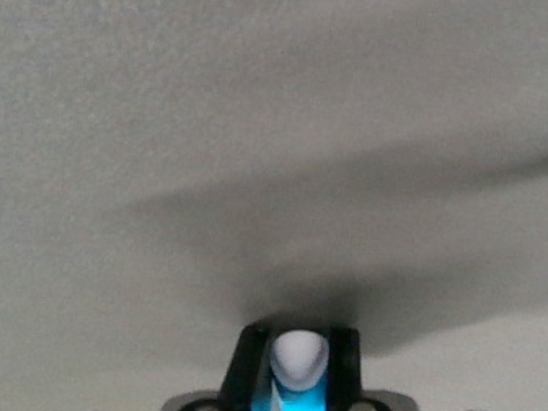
- From the camera, how far is the surface at [397, 139]? Round it. Don't use digits.
- Eleven centimetres
- From the camera, how far is the surface at [421, 25]? Round it. Don't use digits.
- Nine centimetres
- From the camera, how far is the surface at [180, 390]? Round it. Don't use digits.
- Eighteen centimetres
- From the camera, how far is the surface at [434, 193]? Round it. Don't use digits.
- Twelve centimetres
- From the camera, how far is the surface at [449, 245]? Round it. Don't use digits.
- Thirteen centimetres
- From the camera, how far is the surface at [147, 18]? Round it. Don't use digits.
- Nine centimetres
- What's the z-distance of the surface at [408, 44] from the camera? Round it. Don't use digits.
- Nine centimetres
